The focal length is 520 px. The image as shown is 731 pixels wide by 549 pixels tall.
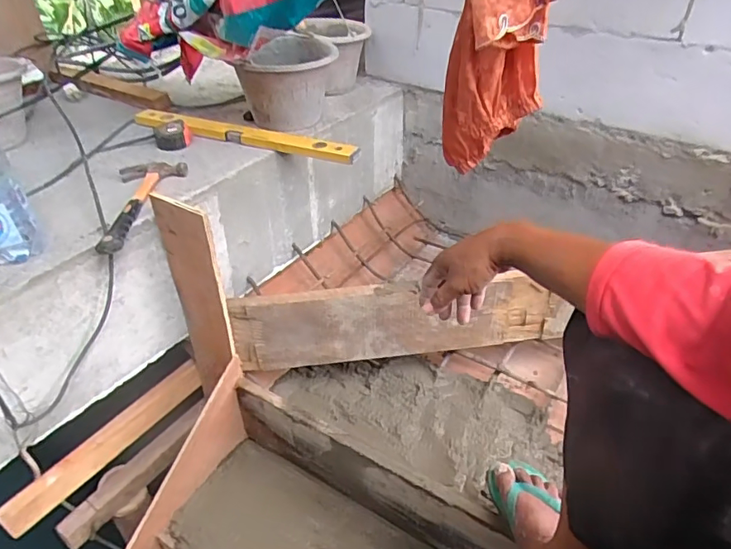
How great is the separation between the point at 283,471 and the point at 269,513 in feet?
0.283

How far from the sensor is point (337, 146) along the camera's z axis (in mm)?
1084

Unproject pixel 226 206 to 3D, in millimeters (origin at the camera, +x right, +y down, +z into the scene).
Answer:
(-287, -140, 1068)

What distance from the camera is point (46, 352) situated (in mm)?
844

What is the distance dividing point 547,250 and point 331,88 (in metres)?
1.008

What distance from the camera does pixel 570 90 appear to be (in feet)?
3.889

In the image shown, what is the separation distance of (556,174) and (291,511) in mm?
1014

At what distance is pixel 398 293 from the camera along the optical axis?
1.024m

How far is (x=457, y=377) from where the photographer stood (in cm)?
116.4

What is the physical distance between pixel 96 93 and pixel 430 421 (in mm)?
1214

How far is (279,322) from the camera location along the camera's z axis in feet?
3.277

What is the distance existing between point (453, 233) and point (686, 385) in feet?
4.019

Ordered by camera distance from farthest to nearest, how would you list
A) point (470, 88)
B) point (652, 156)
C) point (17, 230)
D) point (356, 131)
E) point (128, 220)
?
point (356, 131) > point (652, 156) > point (128, 220) > point (17, 230) > point (470, 88)

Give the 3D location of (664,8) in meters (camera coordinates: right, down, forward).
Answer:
(0.578, -0.514, 1.004)

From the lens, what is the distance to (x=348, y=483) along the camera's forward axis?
0.998 m

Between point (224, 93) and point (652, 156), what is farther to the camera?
point (224, 93)

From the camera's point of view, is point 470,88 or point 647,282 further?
point 470,88

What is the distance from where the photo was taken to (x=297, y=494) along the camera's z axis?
1051 mm

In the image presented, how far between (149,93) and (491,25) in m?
1.055

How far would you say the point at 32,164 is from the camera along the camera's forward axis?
108.6 centimetres

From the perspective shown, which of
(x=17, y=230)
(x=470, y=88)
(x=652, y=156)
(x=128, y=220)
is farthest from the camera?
(x=652, y=156)

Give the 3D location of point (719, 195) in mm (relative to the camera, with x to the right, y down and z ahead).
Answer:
(768, -171, 1126)

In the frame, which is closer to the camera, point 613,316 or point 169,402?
point 613,316
